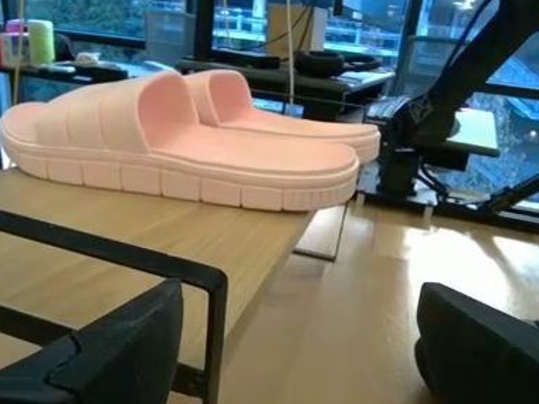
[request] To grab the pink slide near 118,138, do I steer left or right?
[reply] left
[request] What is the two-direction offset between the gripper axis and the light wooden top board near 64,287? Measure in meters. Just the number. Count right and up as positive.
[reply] -0.09, -0.03
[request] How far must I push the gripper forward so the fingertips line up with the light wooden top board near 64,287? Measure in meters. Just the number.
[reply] 0.06
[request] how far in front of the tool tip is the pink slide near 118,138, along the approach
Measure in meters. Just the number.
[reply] 0.18
